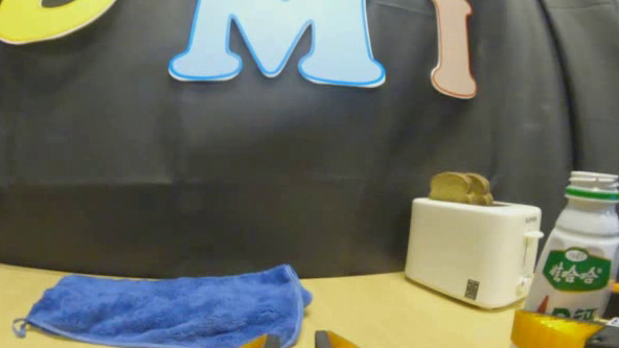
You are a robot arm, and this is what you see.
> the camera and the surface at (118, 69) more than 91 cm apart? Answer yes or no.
no
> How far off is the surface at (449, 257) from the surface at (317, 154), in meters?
About 0.306 m.
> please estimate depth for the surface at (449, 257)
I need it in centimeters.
51.1 cm or so.
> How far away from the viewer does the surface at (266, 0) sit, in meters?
The camera is 0.576 m from the surface at (266, 0).
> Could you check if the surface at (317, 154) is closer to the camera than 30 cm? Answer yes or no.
no
